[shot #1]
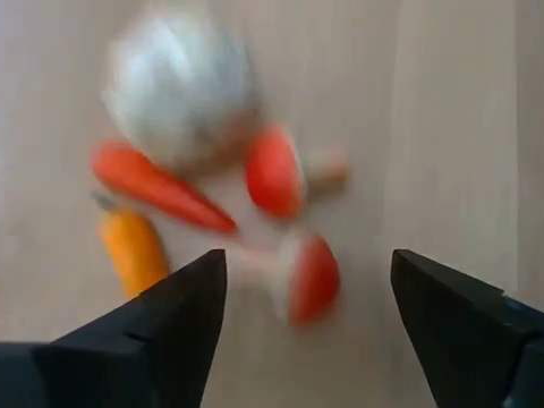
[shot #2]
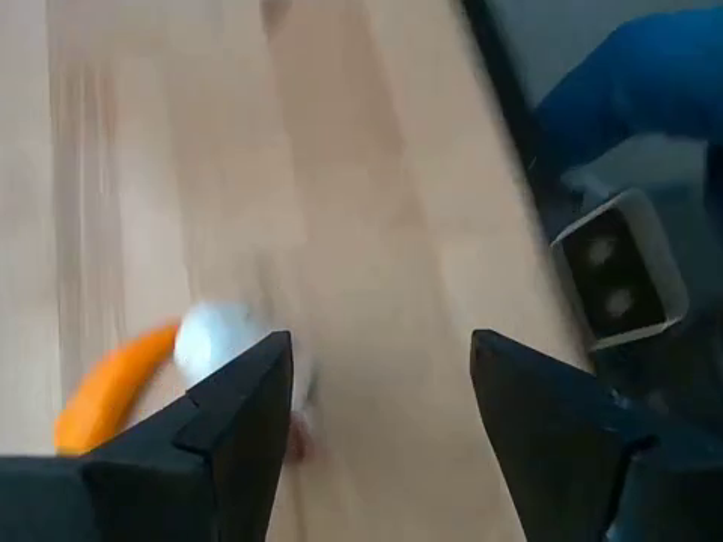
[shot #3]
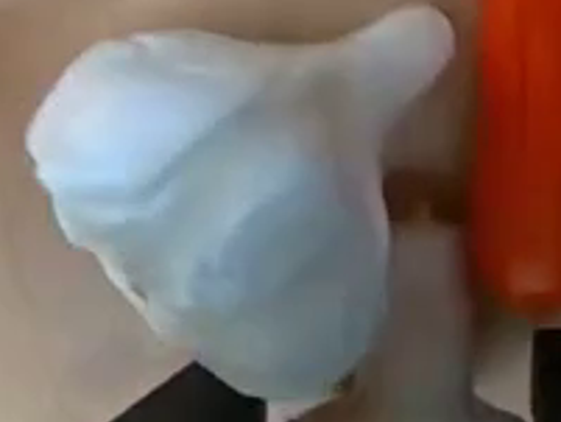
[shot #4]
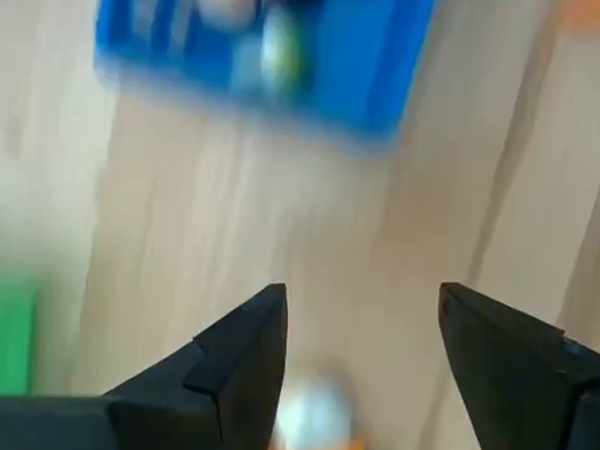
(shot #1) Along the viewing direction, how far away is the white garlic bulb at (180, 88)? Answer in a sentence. I'd estimate 10.1 centimeters.
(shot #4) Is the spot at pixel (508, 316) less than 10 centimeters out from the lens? Yes
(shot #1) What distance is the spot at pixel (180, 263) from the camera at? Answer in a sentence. It's 12.3 centimeters away.
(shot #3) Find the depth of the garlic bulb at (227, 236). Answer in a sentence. It's about 6.8 centimeters away.
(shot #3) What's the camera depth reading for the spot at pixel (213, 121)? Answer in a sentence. The camera is 7.0 centimeters from the spot at pixel (213, 121).
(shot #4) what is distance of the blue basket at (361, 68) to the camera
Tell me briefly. Maybe 19.8 centimeters.
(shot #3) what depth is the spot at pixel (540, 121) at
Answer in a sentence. Its depth is about 8.1 centimeters.
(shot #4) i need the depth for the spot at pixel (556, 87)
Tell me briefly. Maybe 19.0 centimeters.
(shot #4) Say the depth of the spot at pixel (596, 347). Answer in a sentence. It's roughly 19.7 centimeters from the lens.
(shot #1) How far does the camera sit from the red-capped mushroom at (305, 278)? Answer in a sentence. It's 11.3 centimeters away.
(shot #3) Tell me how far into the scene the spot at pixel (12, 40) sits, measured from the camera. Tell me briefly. Estimated at 8.7 centimeters.
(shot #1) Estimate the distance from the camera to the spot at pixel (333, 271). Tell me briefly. 11.6 centimeters or so.
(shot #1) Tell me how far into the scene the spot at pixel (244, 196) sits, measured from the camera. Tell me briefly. Roughly 12.7 centimeters.
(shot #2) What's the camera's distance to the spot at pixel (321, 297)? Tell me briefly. Depth: 17.9 centimeters.
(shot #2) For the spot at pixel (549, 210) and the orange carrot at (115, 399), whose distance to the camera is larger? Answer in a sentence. The spot at pixel (549, 210) sits farther back.
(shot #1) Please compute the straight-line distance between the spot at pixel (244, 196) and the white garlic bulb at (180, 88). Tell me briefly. Estimated: 4.2 centimeters.
